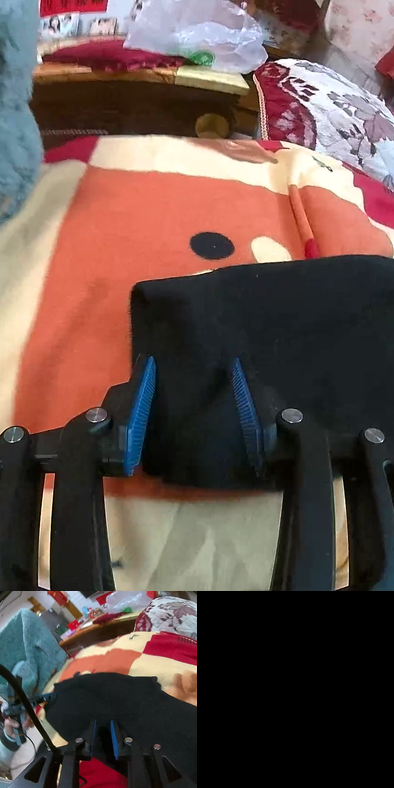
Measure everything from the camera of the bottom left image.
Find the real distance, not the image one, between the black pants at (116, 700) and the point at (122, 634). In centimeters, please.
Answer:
about 65.6 cm
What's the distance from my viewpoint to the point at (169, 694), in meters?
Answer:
about 0.118 m
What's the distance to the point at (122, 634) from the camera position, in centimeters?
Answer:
about 60.1 cm
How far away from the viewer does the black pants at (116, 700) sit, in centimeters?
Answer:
about 13.5 cm
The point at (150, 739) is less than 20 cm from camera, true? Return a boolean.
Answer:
true
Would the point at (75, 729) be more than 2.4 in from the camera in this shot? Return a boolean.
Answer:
true
